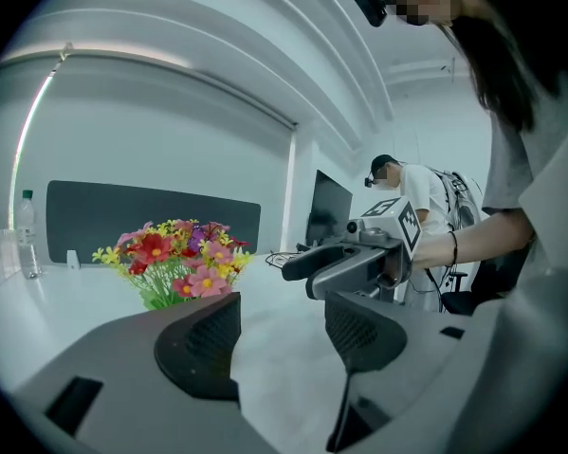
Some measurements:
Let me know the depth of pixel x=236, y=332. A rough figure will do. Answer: I'd say 8 centimetres.
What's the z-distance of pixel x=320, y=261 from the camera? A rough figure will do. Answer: About 19 centimetres from the camera.
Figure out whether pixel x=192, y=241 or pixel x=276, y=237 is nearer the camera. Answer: Pixel x=192, y=241, it seems.
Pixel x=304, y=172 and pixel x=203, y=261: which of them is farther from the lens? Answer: Pixel x=304, y=172, by depth.
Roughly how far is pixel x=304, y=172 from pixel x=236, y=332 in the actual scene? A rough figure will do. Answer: approx 109 centimetres
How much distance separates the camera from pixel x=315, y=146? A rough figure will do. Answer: The camera is 102 centimetres from pixel x=315, y=146.
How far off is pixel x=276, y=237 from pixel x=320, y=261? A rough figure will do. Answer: About 92 centimetres, straight-line.
